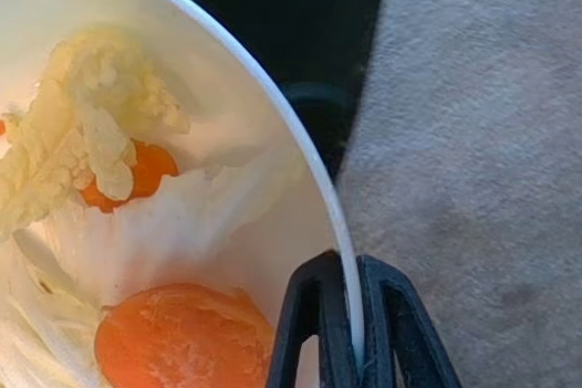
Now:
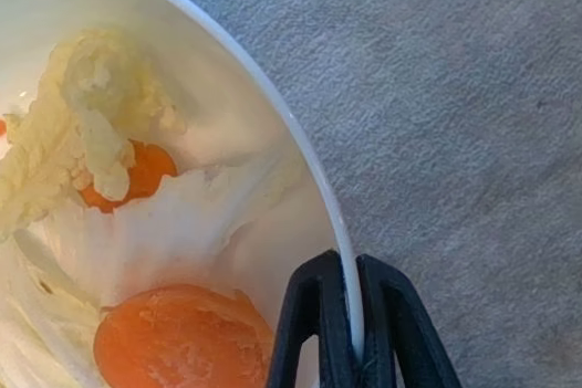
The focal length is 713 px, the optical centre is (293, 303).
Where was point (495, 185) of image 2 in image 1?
out of view
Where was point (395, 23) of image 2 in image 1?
out of view
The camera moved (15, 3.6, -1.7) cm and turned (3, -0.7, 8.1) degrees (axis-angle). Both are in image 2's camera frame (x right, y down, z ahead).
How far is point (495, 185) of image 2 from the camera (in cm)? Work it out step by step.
Match in image 1: out of view, so can't triangulate
Estimated depth ≈ 73.5 cm
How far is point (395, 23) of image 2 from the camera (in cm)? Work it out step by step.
Match in image 1: out of view, so can't triangulate
Estimated depth ≈ 70.7 cm
